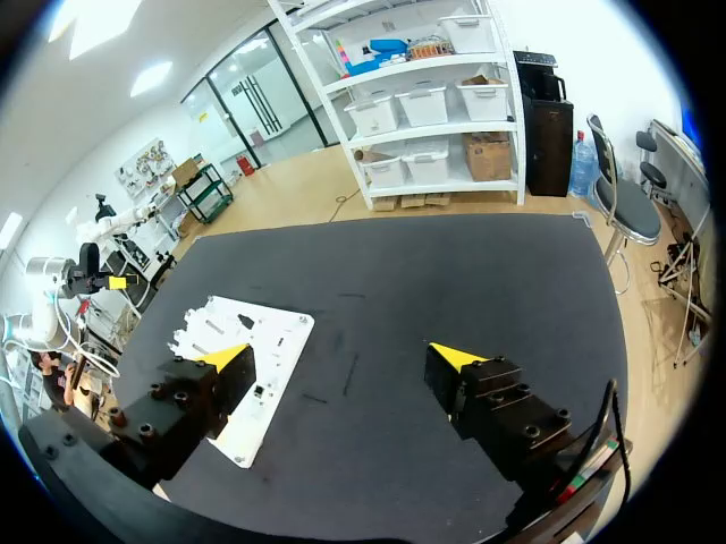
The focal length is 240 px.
Of the surface at (286, 407) and the board located at (273, 338), the camera is closer to the surface at (286, 407).
Measured from the camera, the surface at (532, 266) is 27 centimeters away.
Between the surface at (192, 383) and the surface at (407, 184), the greater distance from the camera belongs to the surface at (407, 184).
Seen from the camera, the surface at (174, 105) lies at a depth of 268 centimeters.
The z-distance from the camera to the surface at (363, 88) is 143 centimeters.
Looking through the camera, the surface at (377, 125) is about 125 centimeters away.
Straight-line distance, the surface at (174, 105) to the board located at (273, 338): 481 centimeters.
